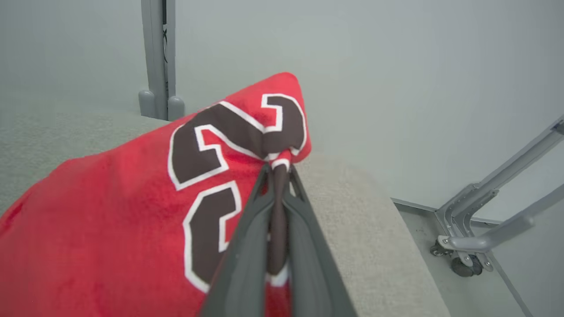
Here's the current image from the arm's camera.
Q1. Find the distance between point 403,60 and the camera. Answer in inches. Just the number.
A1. 18.7

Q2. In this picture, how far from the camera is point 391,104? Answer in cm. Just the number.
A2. 54.3

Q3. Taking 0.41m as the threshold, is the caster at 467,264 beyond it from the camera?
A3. Yes

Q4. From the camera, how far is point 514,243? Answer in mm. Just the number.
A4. 640

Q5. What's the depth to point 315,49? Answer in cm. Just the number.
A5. 46.1

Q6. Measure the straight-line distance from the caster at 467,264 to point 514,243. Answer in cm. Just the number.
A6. 16.1

